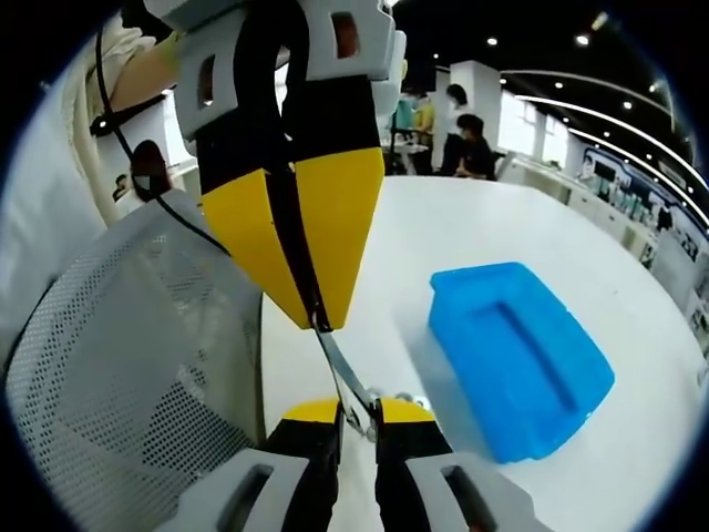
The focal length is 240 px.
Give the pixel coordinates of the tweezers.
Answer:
(341, 378)

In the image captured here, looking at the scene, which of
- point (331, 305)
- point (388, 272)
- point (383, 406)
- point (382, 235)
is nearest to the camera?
point (331, 305)

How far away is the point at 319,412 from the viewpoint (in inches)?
3.27

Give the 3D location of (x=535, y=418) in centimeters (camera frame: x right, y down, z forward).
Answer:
(14.7, 11.0, 12.7)

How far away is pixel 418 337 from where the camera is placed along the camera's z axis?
0.684 feet

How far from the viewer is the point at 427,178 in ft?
2.32

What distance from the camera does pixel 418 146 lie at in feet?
6.18

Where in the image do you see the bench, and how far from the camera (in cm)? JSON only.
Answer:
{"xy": [443, 237], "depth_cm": 36.5}

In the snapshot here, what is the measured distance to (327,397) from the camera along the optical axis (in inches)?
6.44

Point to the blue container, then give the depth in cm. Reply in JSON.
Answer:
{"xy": [520, 367], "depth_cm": 16.9}

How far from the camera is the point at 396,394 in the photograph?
165mm

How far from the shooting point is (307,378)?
6.93 inches

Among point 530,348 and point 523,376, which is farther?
point 530,348

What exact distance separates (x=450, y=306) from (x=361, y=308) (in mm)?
96

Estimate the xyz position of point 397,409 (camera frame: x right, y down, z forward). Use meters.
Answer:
(0.017, 0.052, 0.087)

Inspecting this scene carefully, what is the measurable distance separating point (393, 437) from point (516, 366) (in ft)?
0.56

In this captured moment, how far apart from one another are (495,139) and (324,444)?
4770 millimetres

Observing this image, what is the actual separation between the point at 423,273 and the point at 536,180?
11.041 feet

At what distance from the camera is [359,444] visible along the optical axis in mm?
134

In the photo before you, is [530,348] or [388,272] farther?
[388,272]
